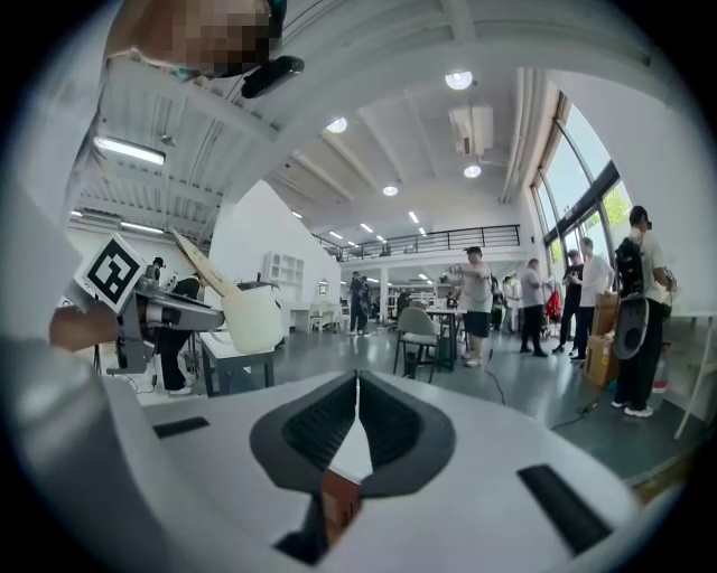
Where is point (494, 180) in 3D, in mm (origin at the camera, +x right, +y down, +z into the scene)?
(5346, -4319, 5061)

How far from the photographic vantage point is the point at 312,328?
435.4cm

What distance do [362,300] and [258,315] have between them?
4318 millimetres

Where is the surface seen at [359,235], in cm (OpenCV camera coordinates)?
(-16.0, -314.0, 986.1)

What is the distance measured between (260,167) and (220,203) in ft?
4.552

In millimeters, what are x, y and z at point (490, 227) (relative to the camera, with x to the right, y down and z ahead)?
(4849, -2274, 5278)

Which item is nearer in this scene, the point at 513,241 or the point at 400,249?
the point at 513,241

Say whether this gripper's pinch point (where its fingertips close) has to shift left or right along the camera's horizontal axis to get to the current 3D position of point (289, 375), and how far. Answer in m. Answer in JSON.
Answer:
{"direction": "left", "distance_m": 0.776}

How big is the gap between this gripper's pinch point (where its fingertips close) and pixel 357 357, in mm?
2553

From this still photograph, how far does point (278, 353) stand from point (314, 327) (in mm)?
2130

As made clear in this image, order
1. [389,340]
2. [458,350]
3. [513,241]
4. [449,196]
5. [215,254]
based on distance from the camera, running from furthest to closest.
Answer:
1. [449,196]
2. [513,241]
3. [389,340]
4. [458,350]
5. [215,254]

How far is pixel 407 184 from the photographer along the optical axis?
22.745 ft

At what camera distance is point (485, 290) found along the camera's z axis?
203.3cm

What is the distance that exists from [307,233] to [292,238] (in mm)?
611

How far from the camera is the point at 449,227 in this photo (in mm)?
6177

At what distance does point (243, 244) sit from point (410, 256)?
18.594 ft

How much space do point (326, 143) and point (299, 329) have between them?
657.5cm

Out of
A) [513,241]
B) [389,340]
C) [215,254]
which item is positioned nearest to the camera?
[215,254]

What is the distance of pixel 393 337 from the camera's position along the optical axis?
13.406 feet

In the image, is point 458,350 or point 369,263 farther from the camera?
point 369,263

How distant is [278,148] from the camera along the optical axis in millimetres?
1415

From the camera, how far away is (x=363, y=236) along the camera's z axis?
9.890 m

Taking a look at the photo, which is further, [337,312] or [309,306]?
[337,312]

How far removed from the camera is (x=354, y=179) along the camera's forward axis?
710.1 centimetres

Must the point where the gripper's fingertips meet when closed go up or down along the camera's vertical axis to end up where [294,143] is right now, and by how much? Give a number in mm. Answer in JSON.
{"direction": "up", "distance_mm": 1531}

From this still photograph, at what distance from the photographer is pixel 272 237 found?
370.8 cm

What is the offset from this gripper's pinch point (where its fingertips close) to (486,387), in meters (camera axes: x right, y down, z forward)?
(1.271, 0.961, 1.219)
